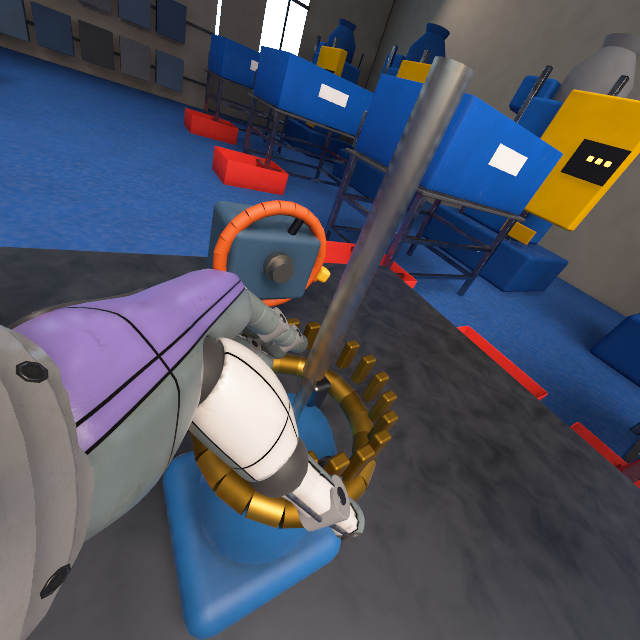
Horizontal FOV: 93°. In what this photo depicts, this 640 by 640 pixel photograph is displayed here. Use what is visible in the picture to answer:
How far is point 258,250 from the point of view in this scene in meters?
0.49

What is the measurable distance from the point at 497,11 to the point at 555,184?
6.17 m

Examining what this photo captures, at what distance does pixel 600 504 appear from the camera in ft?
1.77

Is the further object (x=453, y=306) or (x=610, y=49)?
(x=610, y=49)

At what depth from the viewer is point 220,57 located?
209.21 inches

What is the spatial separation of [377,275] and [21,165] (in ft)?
10.62

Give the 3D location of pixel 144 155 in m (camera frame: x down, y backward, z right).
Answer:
(-2.009, -3.671, -2.144)

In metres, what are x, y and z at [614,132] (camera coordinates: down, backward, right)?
(-1.941, -3.112, 3.049)

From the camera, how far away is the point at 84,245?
193.2 cm

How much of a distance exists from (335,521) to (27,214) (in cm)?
281.0

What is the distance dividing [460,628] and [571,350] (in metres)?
3.85

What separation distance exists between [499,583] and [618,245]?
285.00 inches

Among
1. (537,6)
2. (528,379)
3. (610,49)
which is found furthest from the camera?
(537,6)

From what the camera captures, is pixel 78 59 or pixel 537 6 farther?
pixel 78 59

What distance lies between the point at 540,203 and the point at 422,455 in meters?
4.39

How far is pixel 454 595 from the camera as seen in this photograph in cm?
35.2

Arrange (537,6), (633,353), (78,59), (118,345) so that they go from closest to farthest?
(118,345) → (633,353) → (537,6) → (78,59)

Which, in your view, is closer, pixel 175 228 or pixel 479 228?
pixel 175 228

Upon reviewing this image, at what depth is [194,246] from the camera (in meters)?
2.37

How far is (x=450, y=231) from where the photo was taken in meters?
4.57

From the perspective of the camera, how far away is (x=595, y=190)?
128.42 inches

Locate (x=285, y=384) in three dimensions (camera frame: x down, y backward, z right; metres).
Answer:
(0.111, -0.519, -0.060)

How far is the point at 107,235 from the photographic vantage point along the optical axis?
2.10 metres
